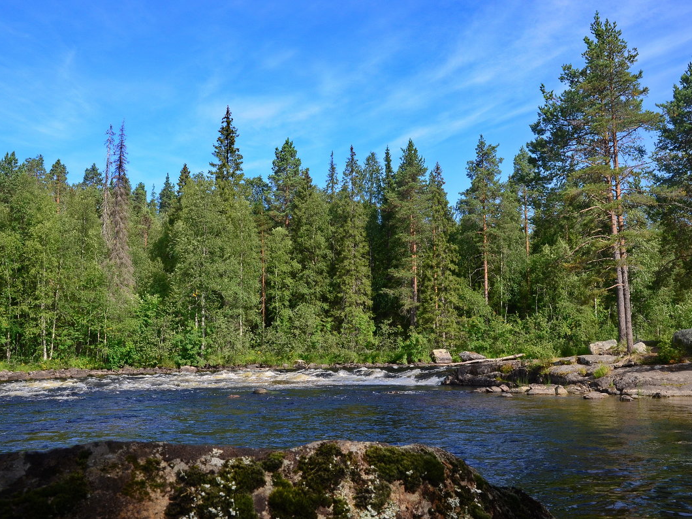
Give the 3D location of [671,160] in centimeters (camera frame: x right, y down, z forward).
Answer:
(1827, -557, 2841)

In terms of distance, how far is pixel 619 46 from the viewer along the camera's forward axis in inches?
1129

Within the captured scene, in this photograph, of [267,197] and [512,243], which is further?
[267,197]

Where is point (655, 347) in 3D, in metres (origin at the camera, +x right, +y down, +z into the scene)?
(15.98, 4.55, 26.08)

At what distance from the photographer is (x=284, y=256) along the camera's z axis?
1934 inches

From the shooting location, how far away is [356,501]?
3636 millimetres

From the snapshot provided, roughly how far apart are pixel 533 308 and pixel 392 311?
14.4 metres

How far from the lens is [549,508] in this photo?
20.7ft

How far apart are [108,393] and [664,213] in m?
29.7

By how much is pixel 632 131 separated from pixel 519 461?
82.0 feet

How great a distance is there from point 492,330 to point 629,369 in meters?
15.9

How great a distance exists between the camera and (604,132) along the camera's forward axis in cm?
2778

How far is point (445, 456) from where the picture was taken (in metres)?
4.32

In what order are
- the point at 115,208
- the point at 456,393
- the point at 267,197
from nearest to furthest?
1. the point at 456,393
2. the point at 115,208
3. the point at 267,197

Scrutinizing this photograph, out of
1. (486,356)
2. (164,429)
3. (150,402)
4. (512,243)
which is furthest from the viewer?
(512,243)

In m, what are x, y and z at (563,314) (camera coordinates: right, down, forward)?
(15.85, 4.02, 36.73)

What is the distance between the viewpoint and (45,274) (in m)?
33.6

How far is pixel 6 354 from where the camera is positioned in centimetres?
3492

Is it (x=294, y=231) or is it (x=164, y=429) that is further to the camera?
(x=294, y=231)

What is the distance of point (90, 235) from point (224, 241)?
415 inches

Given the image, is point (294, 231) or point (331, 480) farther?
point (294, 231)

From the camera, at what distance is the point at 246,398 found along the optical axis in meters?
19.6

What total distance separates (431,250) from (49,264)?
104 feet
